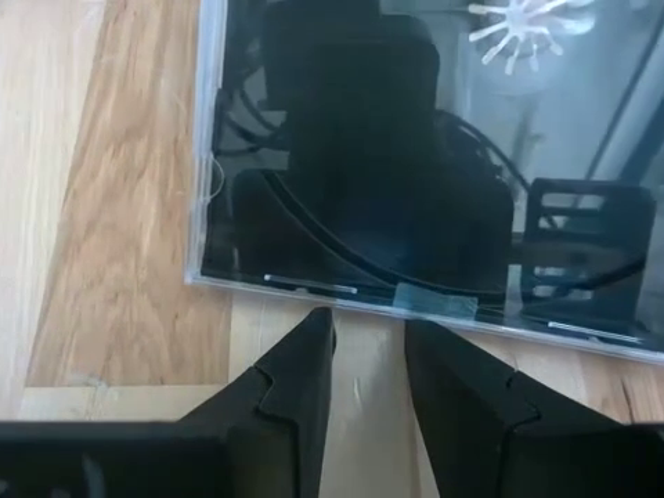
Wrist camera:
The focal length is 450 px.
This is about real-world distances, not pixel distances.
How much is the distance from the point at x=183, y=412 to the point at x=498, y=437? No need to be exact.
My estimate is 6 cm.
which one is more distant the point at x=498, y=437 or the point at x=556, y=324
The point at x=556, y=324 lies farther out.
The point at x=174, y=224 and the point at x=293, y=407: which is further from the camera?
The point at x=174, y=224 is the more distant one.
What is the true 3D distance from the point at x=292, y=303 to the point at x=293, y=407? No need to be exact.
Looks like 4 cm.
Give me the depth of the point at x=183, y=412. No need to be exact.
I'd estimate 9 cm.
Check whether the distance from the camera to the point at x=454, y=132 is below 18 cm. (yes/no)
Yes.
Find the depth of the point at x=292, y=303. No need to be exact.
Maybe 11 cm.
